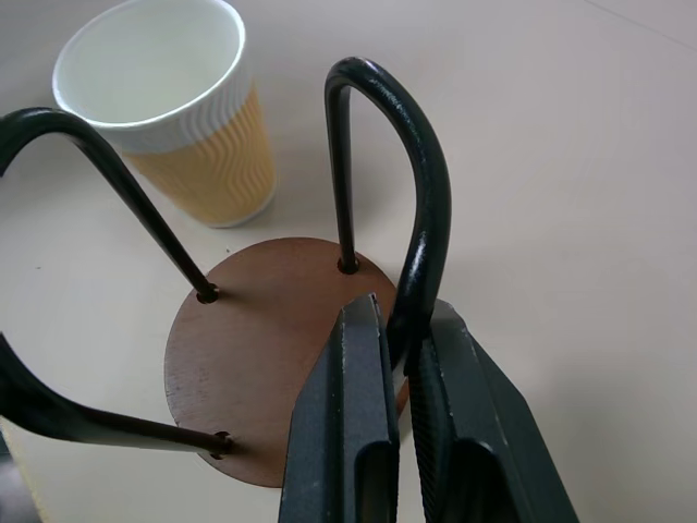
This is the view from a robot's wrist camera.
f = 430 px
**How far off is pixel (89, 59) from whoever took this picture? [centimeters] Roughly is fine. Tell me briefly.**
Pixel (89, 59) is at a depth of 18 cm.

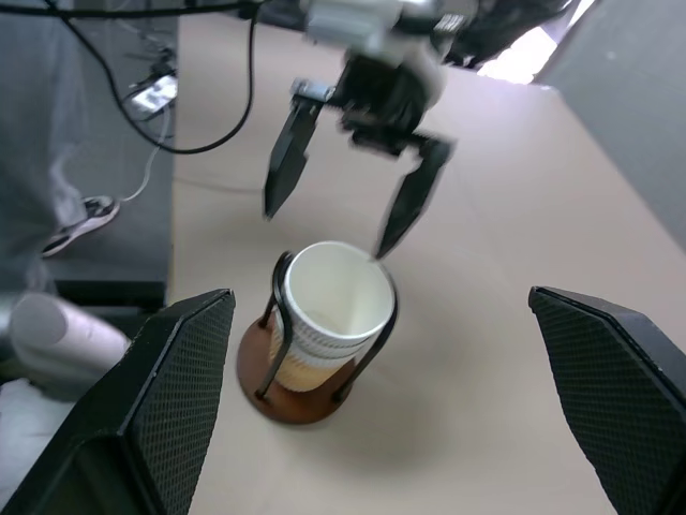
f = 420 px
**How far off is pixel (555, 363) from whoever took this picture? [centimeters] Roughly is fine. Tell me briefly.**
Pixel (555, 363) is at a depth of 9 cm.

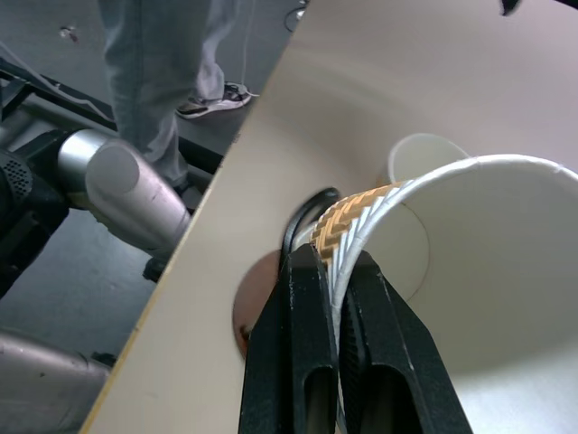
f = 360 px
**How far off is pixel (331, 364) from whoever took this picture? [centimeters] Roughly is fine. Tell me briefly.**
Pixel (331, 364) is at a depth of 6 cm.

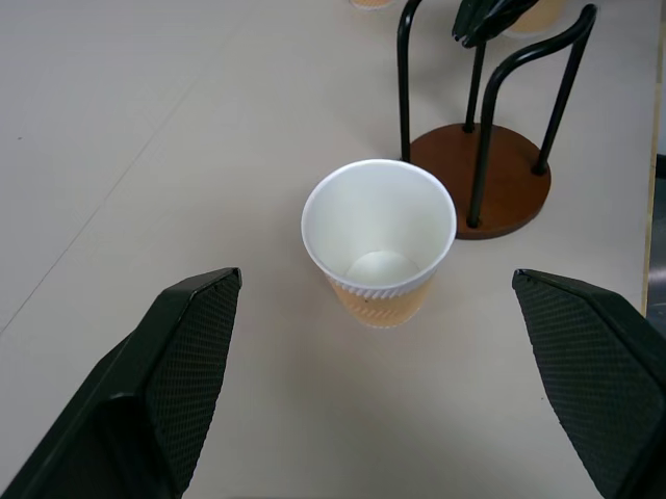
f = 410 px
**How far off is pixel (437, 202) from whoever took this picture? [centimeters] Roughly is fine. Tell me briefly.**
Pixel (437, 202) is at a depth of 20 cm.

